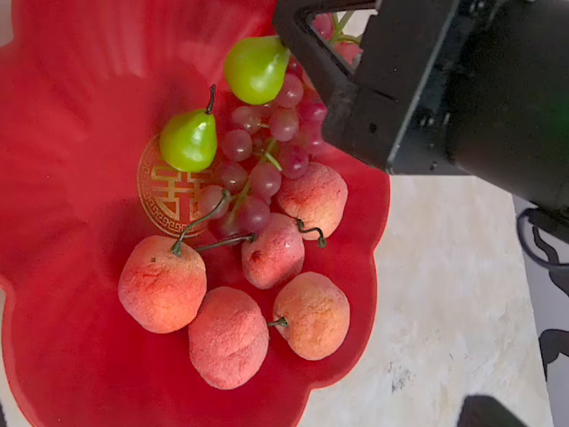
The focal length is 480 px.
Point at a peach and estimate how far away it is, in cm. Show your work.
Position in the image: (227, 334)
Opposite edges: (194, 320), (263, 358)
Size in the image = √((263 - 194)² + (358 - 320)²) = 79 px
True size ≈ 3.8 cm
Distance from the camera = focal length × true size / size in the image = 480 × 3.8 / 79 = 23.1 cm
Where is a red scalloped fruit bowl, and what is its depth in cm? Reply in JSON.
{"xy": [132, 6], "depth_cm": 24.6}
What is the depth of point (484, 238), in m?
0.487
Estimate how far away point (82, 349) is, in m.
0.200
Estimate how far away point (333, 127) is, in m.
0.149
